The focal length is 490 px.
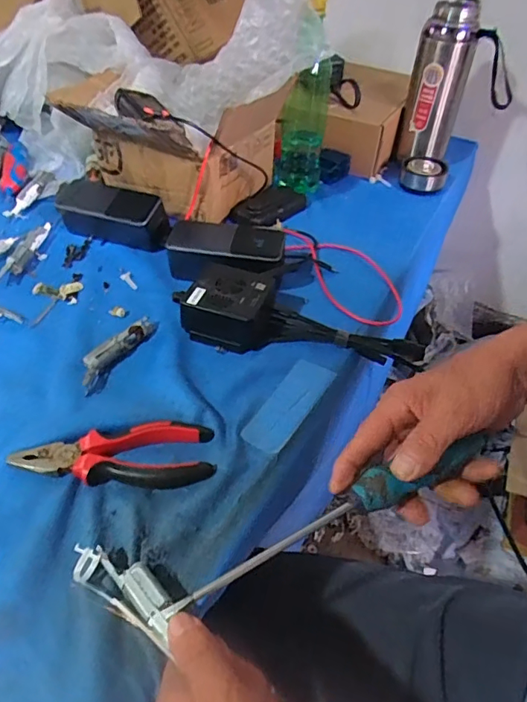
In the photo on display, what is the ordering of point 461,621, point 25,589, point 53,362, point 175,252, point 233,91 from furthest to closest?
point 233,91 > point 175,252 > point 53,362 > point 461,621 > point 25,589

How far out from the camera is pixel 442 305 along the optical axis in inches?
39.15

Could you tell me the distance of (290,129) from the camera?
0.710 m

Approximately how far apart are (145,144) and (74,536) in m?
0.457

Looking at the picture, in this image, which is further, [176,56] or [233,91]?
[176,56]

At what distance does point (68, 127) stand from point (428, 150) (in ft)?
1.774

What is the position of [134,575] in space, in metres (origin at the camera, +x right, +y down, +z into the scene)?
(-0.085, 0.148, 0.326)

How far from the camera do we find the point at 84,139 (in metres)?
0.719

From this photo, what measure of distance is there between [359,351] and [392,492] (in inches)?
7.84

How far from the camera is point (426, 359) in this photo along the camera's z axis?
104.3 centimetres

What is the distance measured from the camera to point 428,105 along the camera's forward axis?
2.338 feet

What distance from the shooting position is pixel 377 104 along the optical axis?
75.8 cm

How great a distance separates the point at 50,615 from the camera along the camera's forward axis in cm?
32.2

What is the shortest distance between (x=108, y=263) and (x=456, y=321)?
0.726 metres

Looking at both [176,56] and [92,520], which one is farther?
[176,56]

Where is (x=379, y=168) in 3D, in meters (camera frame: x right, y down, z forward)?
(0.189, -0.298, 0.808)

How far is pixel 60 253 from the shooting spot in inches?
23.99

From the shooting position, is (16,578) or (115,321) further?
(115,321)

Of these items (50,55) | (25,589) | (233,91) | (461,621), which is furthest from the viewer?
(50,55)

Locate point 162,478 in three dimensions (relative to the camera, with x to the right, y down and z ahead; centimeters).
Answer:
(-8.0, 10.0, 38.9)

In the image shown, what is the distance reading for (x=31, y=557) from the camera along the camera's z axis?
34.6 centimetres

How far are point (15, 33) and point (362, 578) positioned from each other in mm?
866

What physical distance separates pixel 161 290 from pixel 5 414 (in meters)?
0.208
